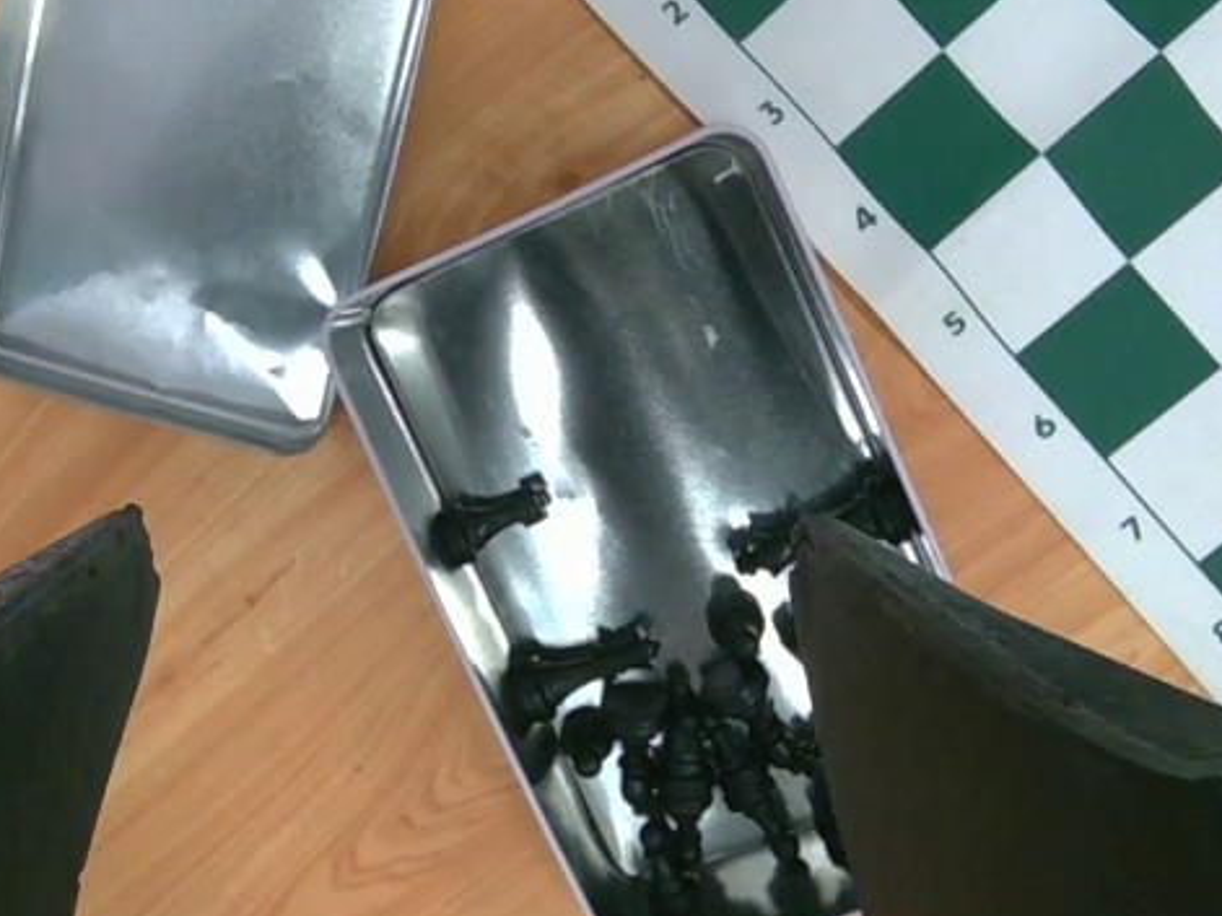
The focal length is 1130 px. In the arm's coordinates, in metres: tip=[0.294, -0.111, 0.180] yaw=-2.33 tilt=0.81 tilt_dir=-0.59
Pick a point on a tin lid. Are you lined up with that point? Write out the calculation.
Tin lid: pixel (193, 86)
Going straight down, the gripper lands at: (573, 413)
Gap right in the picture ≈ -0.109 m
Gap up in the picture ≈ 0.090 m
Picture right, in the arm's axes = (cos(yaw), sin(yaw)) = (cos(-2.33), sin(-2.33)) = (-0.688, -0.725)
Picture up, in the arm's axes = (-sin(yaw), cos(yaw)) = (0.725, -0.688)
Move = gap right · picture right + gap up · picture up = -0.109 · (-0.688, -0.725) + 0.090 · (0.725, -0.688) = (0.140, 0.017) m
New position = tip + move = (0.294, -0.111) + (0.140, 0.017) = (0.434, -0.094) m
Length of the move = √(0.140² + 0.017²) = 0.141 m
Lined up (within 0.02 m)? 0.141 ≥ 0.02, so no
